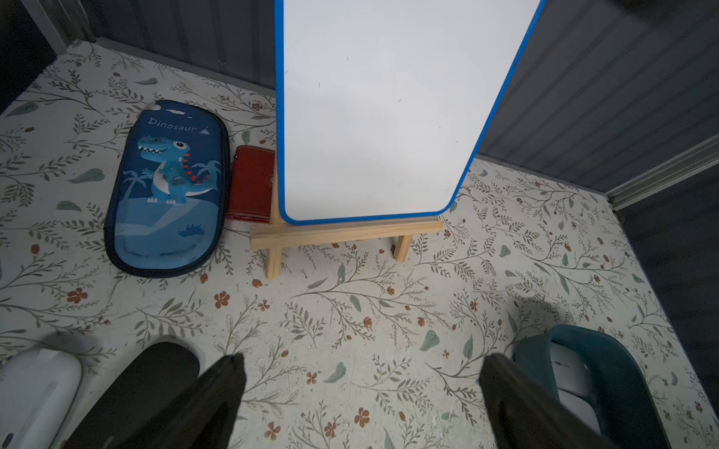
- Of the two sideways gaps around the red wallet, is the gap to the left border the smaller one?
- Yes
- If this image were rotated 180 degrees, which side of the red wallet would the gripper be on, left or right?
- Left
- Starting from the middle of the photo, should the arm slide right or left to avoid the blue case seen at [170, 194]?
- Right
